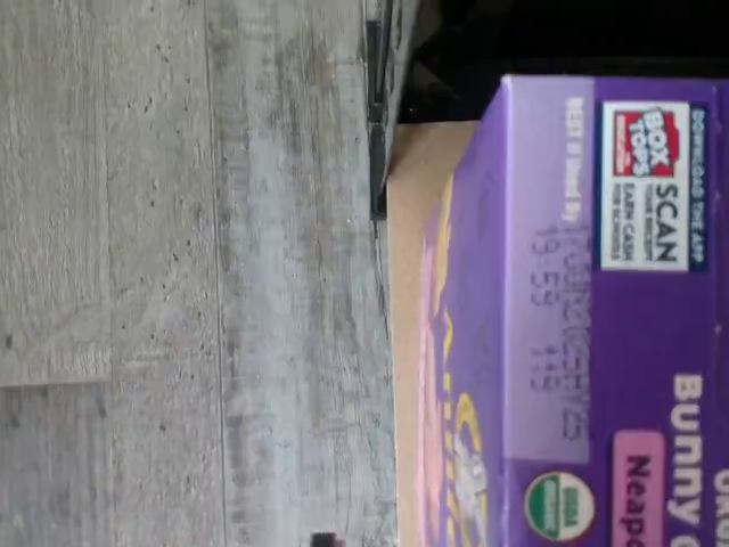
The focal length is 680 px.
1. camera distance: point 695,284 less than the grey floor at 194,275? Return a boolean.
True
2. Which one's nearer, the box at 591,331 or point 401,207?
The box at 591,331
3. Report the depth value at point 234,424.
36.7 centimeters
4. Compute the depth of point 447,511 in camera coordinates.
16.2 centimeters
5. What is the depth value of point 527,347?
10.1 centimeters
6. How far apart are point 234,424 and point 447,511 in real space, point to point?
22.6 centimeters
